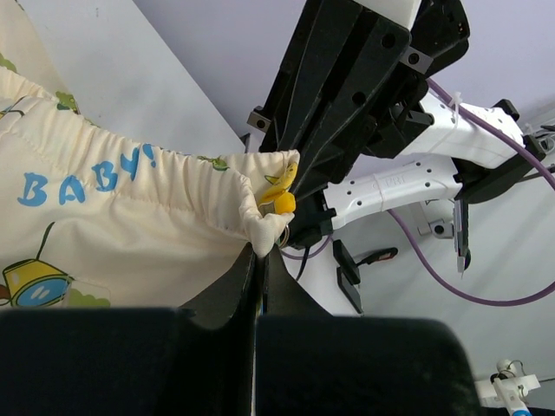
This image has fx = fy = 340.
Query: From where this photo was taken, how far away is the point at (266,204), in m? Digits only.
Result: 0.161
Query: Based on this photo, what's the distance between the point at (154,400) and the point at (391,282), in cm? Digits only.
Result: 132.8
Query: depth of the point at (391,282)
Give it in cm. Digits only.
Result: 125.9
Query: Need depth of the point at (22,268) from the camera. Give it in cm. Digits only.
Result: 17.0
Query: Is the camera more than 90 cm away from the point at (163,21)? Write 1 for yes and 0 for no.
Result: 0
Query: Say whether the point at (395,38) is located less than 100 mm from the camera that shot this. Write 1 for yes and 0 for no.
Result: 0
